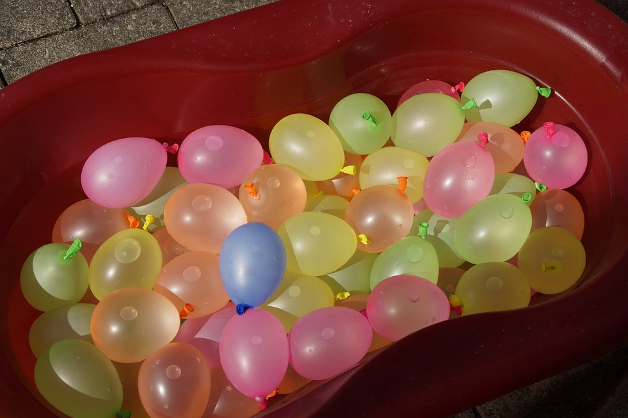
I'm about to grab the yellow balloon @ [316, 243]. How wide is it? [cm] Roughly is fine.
around 5 cm
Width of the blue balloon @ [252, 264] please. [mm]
around 54 mm
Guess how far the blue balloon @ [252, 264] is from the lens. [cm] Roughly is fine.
around 69 cm
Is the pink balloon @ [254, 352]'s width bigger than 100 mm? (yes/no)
no
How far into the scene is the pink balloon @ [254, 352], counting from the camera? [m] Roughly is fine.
around 0.67 m
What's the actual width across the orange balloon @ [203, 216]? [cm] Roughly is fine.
around 6 cm
